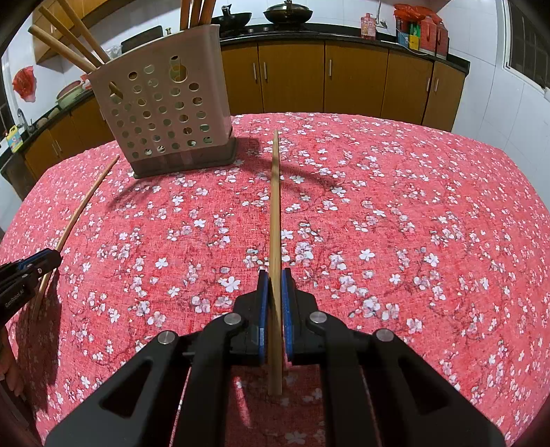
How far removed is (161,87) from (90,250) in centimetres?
16.5

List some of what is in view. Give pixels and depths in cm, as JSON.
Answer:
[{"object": "holder", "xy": [163, 111], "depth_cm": 16.1}]

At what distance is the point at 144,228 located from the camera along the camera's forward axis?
165 millimetres

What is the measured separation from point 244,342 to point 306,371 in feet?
0.169

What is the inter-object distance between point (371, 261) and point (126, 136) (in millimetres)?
254

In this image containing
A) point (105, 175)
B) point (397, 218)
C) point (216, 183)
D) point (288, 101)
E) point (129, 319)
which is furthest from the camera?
point (288, 101)

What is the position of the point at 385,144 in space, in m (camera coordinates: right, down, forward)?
(0.141, -0.101, 0.235)

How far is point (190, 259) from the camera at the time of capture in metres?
0.143

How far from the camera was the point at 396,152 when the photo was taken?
0.734 ft

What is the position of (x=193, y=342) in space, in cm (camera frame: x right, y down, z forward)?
(-3.2, 4.6, 7.0)

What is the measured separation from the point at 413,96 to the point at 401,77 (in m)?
0.180

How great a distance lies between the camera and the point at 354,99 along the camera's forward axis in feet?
3.751

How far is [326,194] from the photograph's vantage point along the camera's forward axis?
0.178 meters

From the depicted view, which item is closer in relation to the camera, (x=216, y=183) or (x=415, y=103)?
(x=216, y=183)

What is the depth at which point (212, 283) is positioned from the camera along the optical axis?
130 mm

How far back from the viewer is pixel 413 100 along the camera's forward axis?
1087 millimetres

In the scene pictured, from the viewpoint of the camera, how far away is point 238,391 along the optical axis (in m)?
0.087

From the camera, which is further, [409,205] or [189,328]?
[409,205]
